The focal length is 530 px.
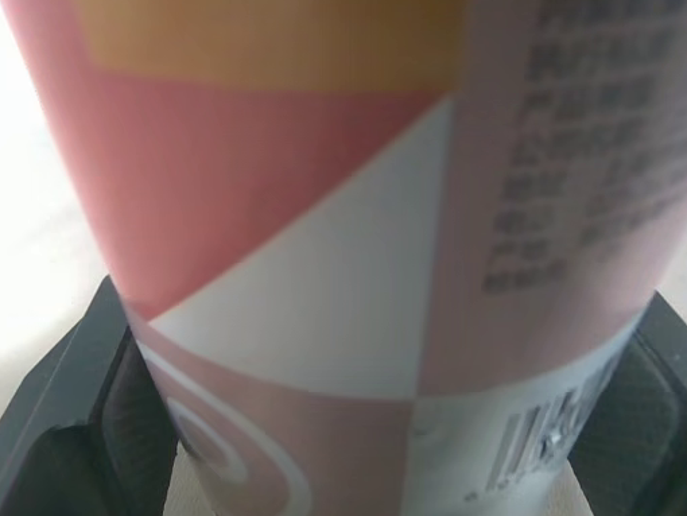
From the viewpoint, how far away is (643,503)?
0.07 metres

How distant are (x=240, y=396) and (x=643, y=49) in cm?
4.6

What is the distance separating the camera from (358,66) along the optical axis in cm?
3.7

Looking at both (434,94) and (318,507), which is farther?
(318,507)

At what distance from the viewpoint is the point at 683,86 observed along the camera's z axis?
4.3cm

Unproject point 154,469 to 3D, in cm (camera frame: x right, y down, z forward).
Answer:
(-2.4, 2.7, 6.7)

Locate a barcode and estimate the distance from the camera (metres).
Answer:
(539, 437), 0.059 metres

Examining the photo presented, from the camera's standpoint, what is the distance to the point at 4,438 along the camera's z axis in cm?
5.4

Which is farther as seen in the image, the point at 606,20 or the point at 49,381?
the point at 49,381

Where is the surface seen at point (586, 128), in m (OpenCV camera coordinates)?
(0.019, -0.010, 0.042)

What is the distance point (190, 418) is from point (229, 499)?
0.01 m

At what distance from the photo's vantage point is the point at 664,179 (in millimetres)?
48

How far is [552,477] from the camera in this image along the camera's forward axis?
0.230 ft

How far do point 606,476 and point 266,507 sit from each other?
0.140 feet

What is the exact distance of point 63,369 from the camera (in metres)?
0.06

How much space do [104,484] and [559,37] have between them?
0.06 meters

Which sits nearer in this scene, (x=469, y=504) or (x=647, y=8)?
(x=647, y=8)

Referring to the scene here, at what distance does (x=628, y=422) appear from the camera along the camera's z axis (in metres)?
0.07
